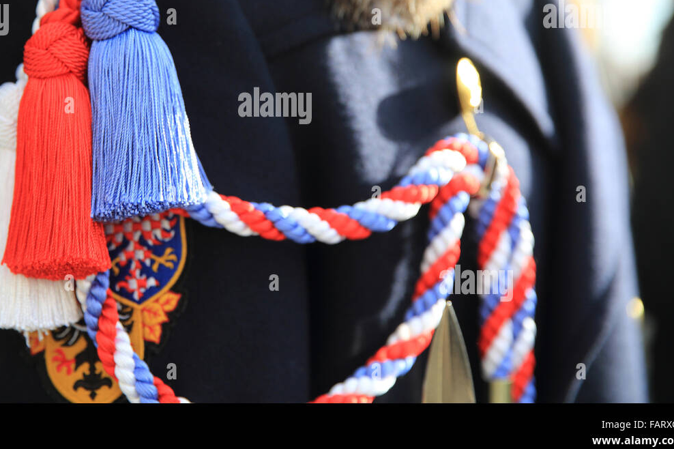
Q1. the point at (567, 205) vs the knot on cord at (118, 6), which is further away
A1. The point at (567, 205)

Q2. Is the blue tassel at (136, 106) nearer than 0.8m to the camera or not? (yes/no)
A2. Yes

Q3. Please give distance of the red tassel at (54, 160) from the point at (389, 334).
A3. 0.148m

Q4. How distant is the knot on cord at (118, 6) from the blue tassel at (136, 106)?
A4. 0.037m

